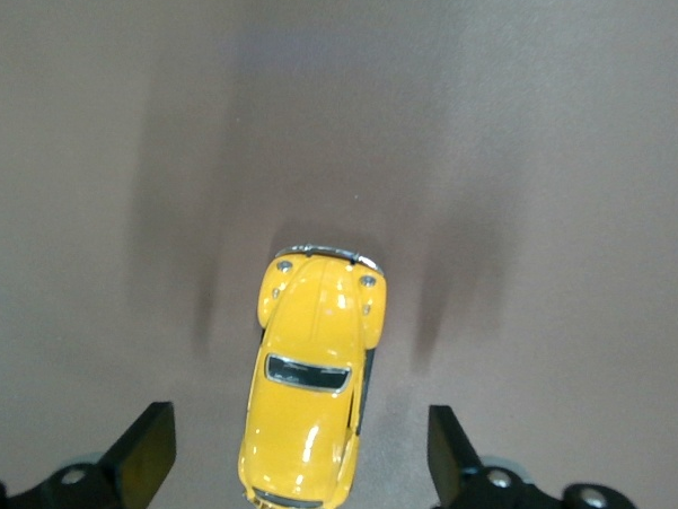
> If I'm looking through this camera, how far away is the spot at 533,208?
168 mm
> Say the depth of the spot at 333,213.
176 mm
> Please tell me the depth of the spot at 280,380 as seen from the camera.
148 mm
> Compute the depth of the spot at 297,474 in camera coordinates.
148 mm
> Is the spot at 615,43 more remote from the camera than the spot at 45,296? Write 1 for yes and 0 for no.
0
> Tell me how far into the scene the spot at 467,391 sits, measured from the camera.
180 mm
